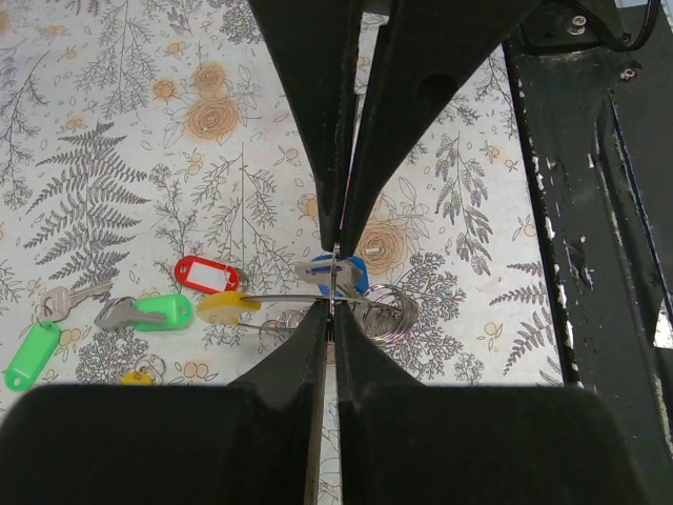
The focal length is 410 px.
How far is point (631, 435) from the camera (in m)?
0.227
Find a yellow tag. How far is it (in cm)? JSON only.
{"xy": [223, 307], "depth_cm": 16.0}
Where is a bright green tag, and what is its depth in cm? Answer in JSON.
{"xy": [174, 305], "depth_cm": 26.7}
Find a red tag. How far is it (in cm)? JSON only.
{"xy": [206, 276], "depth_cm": 27.9}
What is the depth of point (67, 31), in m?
0.376
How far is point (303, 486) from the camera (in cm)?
6.8
